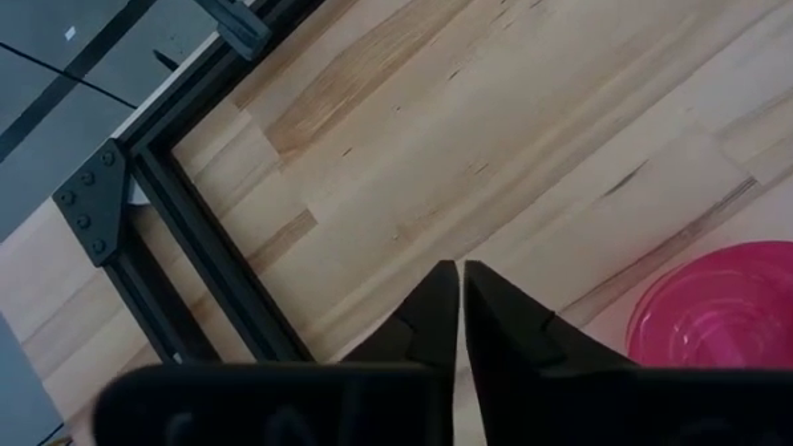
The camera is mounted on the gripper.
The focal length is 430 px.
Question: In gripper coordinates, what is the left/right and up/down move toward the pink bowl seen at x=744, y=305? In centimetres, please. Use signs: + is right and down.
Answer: (15.2, 6.5)

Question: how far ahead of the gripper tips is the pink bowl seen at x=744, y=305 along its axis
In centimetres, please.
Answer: 9.3

